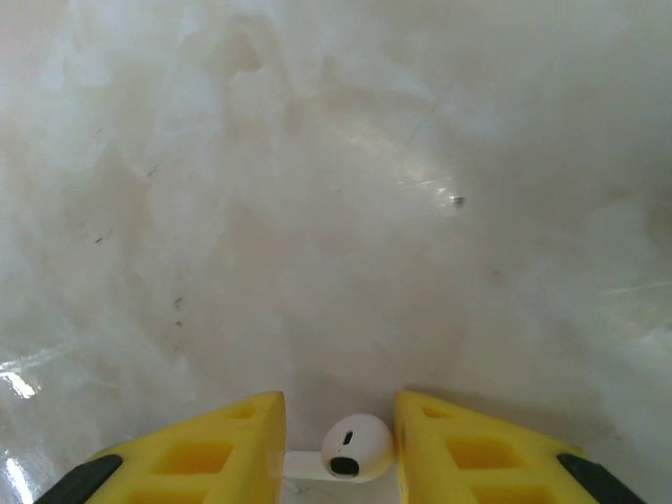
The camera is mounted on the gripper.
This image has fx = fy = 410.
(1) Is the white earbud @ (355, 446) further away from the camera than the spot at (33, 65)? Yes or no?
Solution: no
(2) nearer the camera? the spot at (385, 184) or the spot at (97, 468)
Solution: the spot at (97, 468)
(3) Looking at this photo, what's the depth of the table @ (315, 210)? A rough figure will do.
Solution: roughly 4in
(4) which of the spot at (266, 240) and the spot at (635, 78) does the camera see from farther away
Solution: the spot at (266, 240)
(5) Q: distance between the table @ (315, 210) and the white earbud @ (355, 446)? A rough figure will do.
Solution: roughly 2in
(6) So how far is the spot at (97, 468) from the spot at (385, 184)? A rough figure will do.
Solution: roughly 3in
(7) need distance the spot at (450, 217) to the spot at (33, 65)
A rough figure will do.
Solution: roughly 5in
